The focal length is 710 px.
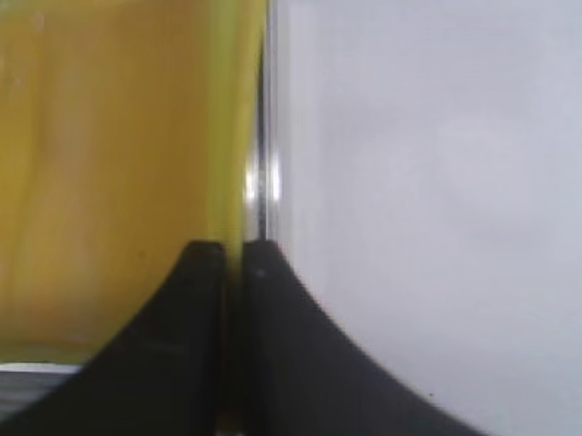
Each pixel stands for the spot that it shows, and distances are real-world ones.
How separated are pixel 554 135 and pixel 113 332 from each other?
11.8 centimetres

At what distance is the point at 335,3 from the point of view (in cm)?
19.7

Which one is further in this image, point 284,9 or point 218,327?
point 284,9

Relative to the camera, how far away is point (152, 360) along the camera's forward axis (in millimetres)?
80

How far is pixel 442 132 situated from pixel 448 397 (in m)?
0.067

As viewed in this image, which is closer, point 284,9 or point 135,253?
point 135,253

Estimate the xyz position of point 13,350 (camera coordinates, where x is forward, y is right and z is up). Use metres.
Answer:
(0.172, -0.067, -0.032)

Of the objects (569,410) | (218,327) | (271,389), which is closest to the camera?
(271,389)

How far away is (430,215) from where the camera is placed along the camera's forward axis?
0.622 ft

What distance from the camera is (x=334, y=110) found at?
0.195 meters

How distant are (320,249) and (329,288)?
0.011m

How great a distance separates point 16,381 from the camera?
18.9 cm

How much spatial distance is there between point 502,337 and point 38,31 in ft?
0.458

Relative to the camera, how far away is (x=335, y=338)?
88 mm

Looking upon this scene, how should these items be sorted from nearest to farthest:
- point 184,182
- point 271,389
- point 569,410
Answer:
1. point 271,389
2. point 184,182
3. point 569,410

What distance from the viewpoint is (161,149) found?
0.498 feet

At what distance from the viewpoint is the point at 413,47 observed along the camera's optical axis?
192mm

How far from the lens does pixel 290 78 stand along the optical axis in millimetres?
198

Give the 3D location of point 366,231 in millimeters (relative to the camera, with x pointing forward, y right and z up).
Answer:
(192, 20, -4)

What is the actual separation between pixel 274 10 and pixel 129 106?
0.200 ft

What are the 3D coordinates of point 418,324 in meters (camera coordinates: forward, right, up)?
(0.189, 0.032, -0.027)

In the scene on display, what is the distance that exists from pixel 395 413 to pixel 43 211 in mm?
125
